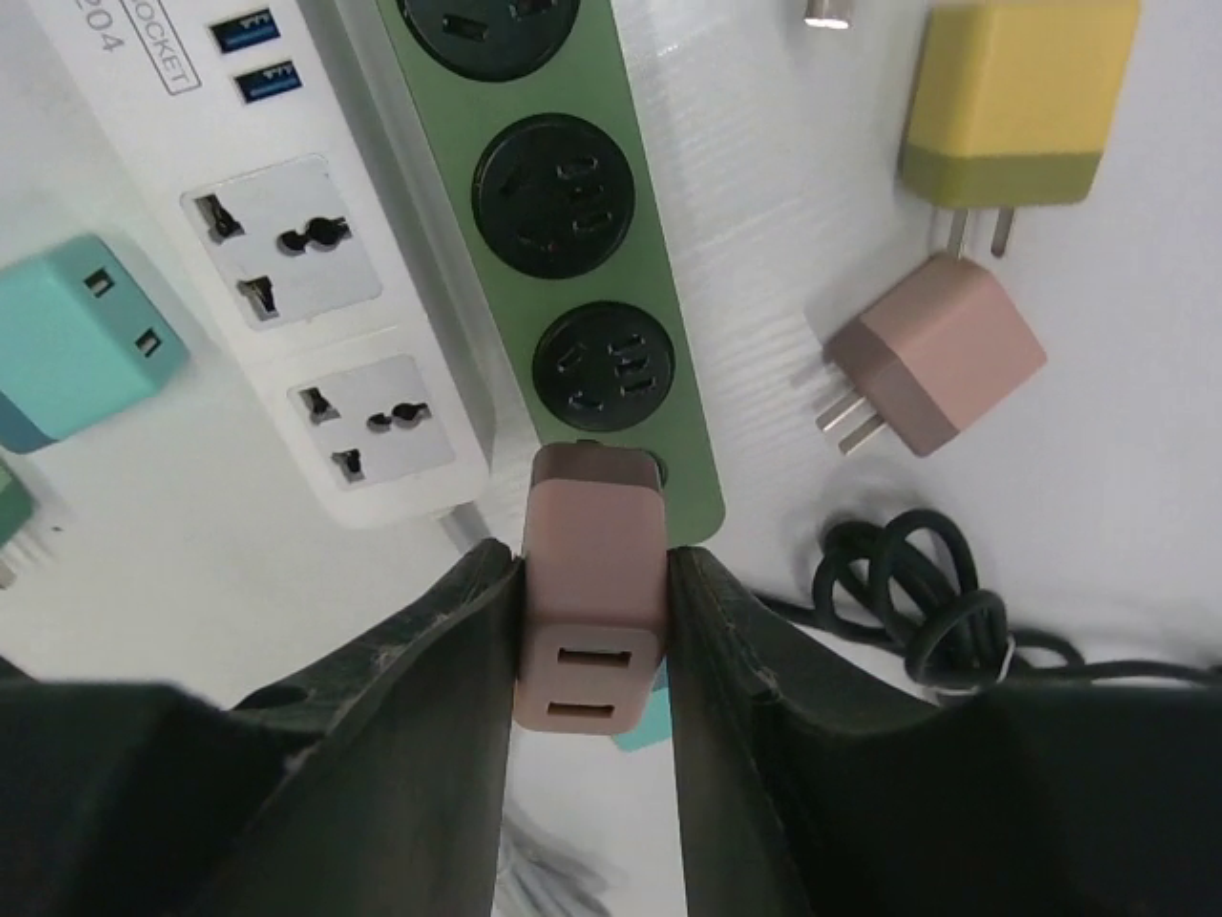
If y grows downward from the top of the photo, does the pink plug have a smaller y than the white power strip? no
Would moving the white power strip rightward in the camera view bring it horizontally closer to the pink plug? yes
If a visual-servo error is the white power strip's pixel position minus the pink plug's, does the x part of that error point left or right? left
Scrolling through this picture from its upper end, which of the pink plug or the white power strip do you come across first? the white power strip
